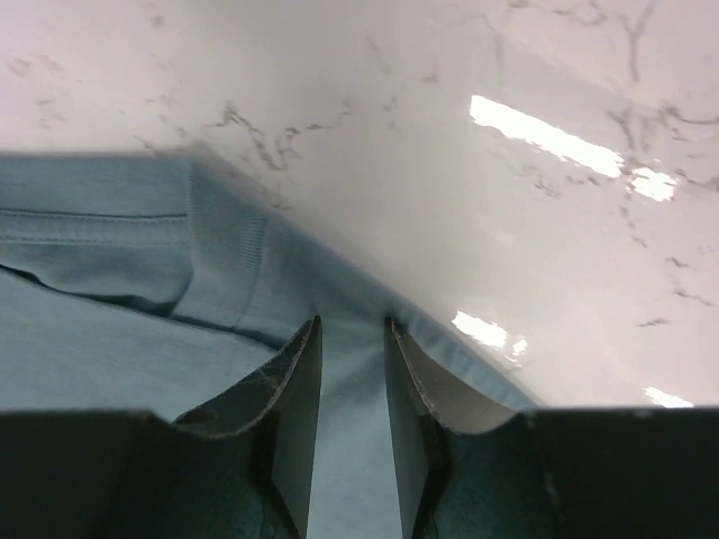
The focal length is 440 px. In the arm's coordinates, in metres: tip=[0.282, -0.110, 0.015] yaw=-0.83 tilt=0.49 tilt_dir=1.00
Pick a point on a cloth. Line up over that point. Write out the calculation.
Cloth: pixel (153, 286)
Spot straight below the gripper: (353, 325)
Error right in the image ≈ -0.071 m
Error up in the image ≈ 0.011 m
Image right, in the arm's axes = (cos(yaw), sin(yaw)) = (cos(-0.83), sin(-0.83)) = (0.675, -0.738)
Image up, in the arm's axes = (-sin(yaw), cos(yaw)) = (0.738, 0.675)
Move = error right × image right + error up × image up = -0.071 × (0.675, -0.738) + 0.011 × (0.738, 0.675) = (-0.040, 0.060) m
Target = tip + move = (0.282, -0.110) + (-0.040, 0.060) = (0.242, -0.050) m
Length of the move = √((-0.040)² + 0.060²) = 0.072 m
Lined up before moving (within 0.02 m)? 0.072 ≥ 0.02, so no
